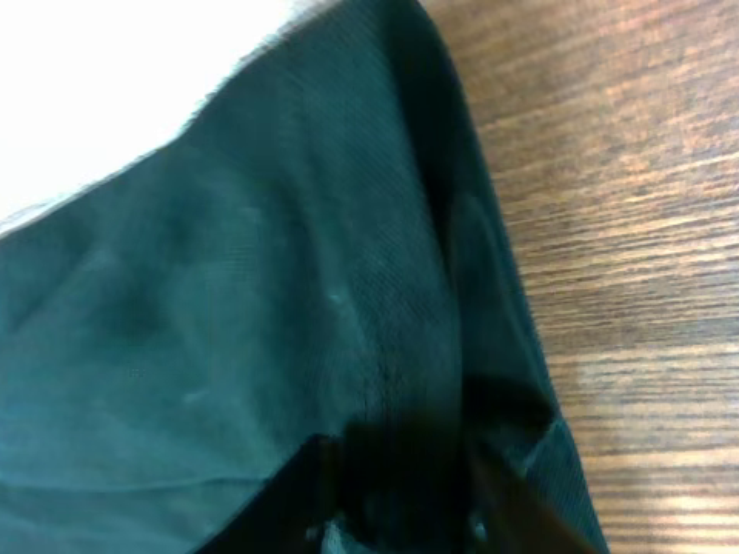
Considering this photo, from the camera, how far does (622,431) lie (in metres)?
0.105

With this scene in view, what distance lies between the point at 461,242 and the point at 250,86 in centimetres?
5.7

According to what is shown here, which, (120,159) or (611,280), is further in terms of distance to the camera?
(120,159)

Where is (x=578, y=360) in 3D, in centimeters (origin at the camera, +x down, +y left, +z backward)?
(1.8, -4.4, -10.3)

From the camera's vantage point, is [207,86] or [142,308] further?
[142,308]

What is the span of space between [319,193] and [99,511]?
159 mm

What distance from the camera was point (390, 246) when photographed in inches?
4.09

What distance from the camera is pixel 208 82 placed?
0.377 ft

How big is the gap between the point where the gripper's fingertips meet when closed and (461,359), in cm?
2.3

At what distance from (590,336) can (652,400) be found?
0.061 feet

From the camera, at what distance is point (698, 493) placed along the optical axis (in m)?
0.103

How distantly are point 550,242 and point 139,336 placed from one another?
0.120m

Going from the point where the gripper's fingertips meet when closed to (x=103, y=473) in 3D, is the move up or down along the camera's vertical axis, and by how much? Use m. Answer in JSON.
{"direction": "down", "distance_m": 0.034}

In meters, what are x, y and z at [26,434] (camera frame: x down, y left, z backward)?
(0.058, 0.125, -0.189)

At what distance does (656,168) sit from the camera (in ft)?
0.275

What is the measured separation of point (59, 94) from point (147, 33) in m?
0.036

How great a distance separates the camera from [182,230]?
0.434 ft

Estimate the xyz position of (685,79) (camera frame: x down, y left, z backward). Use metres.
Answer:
(-0.032, -0.051, -0.078)

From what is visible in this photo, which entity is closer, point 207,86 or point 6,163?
point 207,86

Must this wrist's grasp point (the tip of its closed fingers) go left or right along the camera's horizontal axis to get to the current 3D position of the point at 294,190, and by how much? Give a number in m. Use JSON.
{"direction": "left", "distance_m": 0.022}

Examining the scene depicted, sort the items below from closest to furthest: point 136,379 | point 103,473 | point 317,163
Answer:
point 317,163, point 136,379, point 103,473

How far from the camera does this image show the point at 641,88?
0.081m

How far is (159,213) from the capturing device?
0.133m

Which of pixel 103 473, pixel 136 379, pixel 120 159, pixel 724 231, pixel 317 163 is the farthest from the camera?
pixel 103 473

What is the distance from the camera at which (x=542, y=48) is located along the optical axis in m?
0.085

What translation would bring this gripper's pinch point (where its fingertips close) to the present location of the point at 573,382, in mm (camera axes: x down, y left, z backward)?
(-12, -39, -10)
